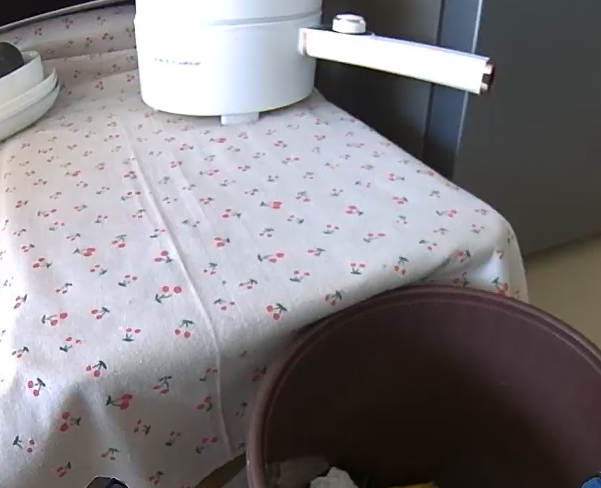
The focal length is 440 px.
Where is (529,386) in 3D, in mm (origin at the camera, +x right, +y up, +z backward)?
(172, -104, -330)

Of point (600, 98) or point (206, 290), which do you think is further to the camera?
point (600, 98)

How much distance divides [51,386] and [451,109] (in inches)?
19.83

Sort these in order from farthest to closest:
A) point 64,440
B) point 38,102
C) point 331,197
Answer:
point 38,102 > point 331,197 > point 64,440

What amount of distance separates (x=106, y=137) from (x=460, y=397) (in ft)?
1.449

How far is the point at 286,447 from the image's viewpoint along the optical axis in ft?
1.017

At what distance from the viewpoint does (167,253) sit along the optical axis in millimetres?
333

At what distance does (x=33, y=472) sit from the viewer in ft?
0.825

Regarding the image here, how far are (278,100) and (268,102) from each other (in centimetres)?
1.2

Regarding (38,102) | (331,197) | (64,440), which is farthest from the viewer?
(38,102)

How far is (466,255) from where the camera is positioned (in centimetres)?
34.9

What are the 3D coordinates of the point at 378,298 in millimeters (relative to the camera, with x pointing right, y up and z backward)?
(53, -37, -331)

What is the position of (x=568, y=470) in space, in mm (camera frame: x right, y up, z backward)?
(194, -162, -292)

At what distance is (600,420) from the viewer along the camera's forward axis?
0.885 ft

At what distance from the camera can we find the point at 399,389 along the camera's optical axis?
379mm

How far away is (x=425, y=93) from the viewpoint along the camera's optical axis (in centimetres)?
59.0

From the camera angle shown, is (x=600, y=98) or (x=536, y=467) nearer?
(x=536, y=467)

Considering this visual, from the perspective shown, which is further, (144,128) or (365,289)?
(144,128)

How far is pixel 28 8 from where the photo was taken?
1.903ft

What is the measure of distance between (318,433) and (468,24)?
451 mm

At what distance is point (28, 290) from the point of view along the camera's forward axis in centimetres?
31.8

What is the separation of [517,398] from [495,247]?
0.119m

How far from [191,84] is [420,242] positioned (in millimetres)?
321
